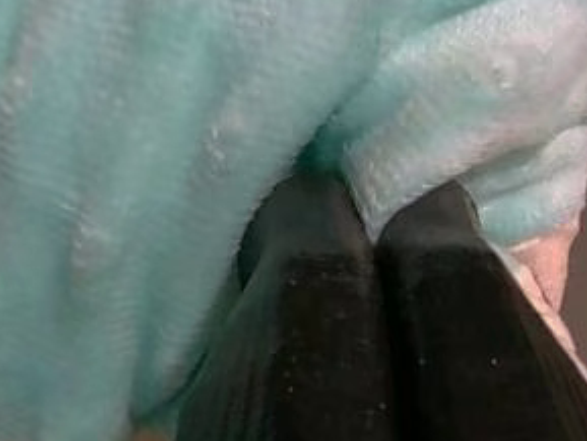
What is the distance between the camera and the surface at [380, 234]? 8.3 cm from the camera.
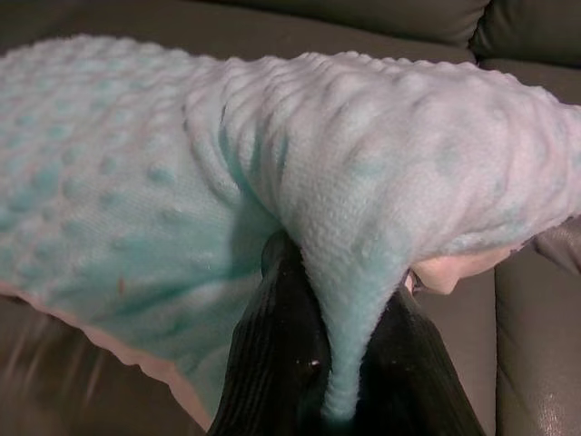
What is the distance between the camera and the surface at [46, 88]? 14.4 cm from the camera.
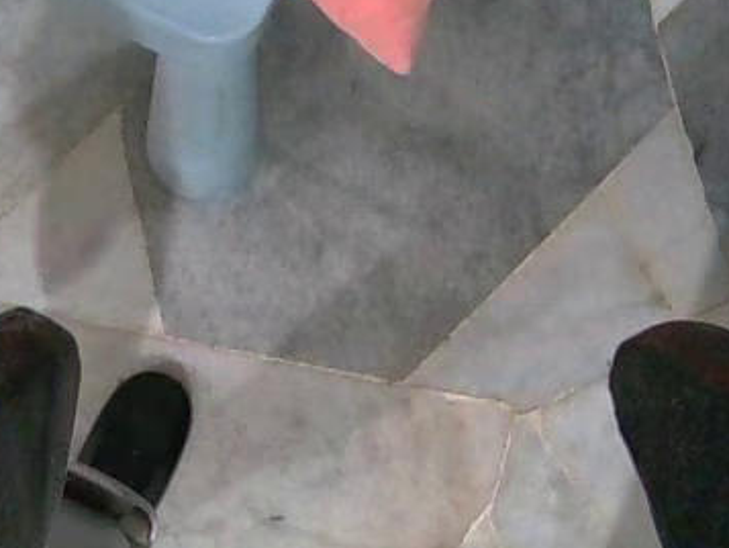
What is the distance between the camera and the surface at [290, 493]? 64.3 cm from the camera.
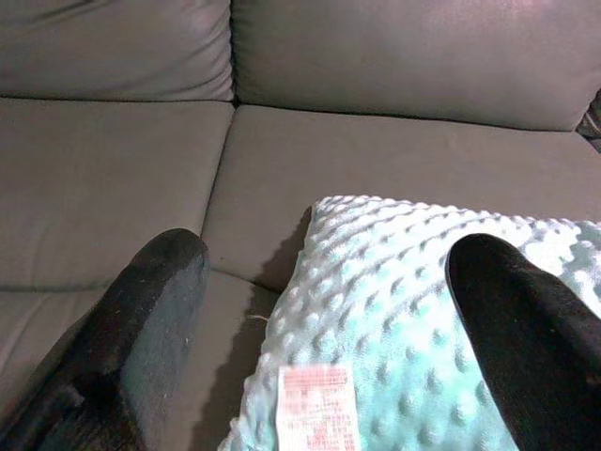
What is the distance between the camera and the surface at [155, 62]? 52.8 cm from the camera.
